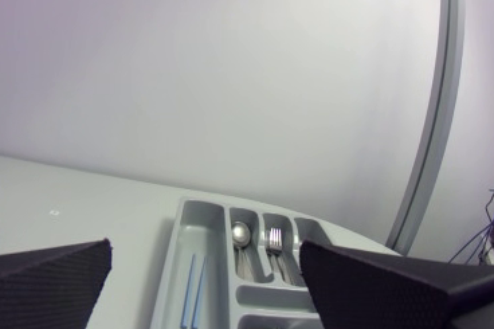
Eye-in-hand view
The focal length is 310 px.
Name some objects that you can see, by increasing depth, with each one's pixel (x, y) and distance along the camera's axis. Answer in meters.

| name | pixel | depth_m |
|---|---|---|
| silver spoon | [240, 231] | 0.562 |
| silver fork | [274, 241] | 0.563 |

